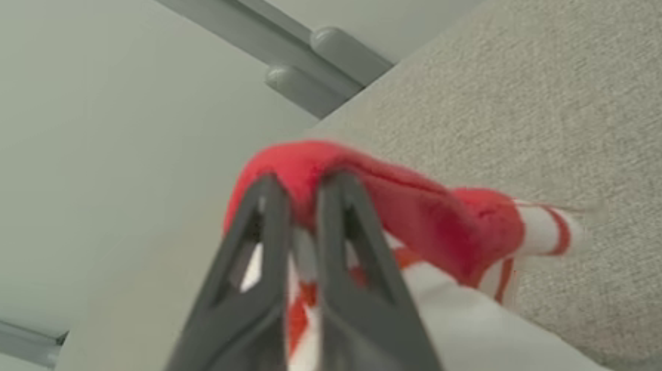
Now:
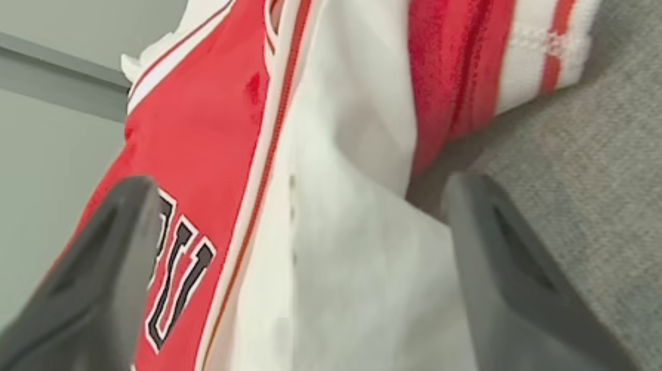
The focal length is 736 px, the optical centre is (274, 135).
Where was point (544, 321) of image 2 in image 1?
on the gripper
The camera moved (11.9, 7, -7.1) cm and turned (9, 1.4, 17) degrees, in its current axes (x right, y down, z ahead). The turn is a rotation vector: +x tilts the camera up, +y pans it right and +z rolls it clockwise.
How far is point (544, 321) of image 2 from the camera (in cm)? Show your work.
Same point in image 1: it moves with the camera, so can't triangulate
Estimated depth ≈ 8.0 cm
